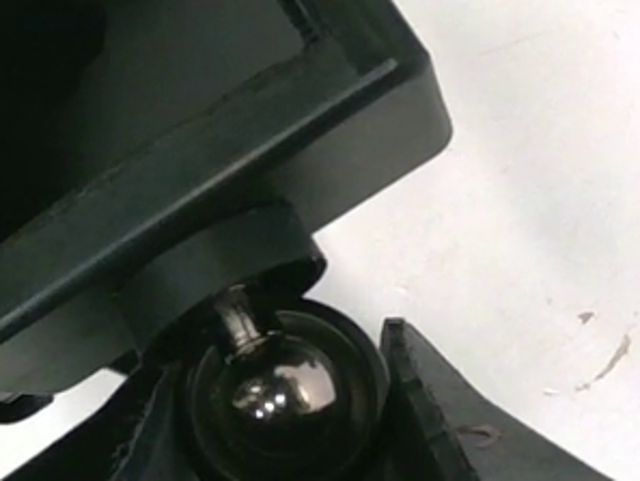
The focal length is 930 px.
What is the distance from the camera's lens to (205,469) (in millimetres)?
117

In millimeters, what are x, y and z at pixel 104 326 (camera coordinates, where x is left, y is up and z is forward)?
(29, -12, 125)

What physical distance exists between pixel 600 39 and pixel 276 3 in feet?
0.91

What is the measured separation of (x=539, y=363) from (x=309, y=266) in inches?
8.52

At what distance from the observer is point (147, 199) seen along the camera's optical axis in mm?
110

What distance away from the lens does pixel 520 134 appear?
1.138 ft

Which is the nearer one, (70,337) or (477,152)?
(70,337)

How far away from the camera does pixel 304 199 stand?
0.12m

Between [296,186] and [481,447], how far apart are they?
4.0 centimetres

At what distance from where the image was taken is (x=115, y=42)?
117 millimetres

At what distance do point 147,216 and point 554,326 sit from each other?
9.38 inches

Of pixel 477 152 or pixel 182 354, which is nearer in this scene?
pixel 182 354

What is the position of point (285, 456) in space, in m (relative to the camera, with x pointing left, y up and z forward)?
(0.004, -0.027, 0.116)

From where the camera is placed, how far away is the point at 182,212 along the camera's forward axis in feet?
0.36

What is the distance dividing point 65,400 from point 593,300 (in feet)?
0.60

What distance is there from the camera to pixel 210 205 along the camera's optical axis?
0.364 feet

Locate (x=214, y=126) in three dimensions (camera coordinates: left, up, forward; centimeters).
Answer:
(1.3, 1.3, 11.0)

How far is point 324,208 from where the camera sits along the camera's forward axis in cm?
12.6

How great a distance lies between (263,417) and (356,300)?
0.686 feet

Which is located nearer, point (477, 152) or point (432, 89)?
point (432, 89)

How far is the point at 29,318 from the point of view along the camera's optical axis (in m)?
0.11
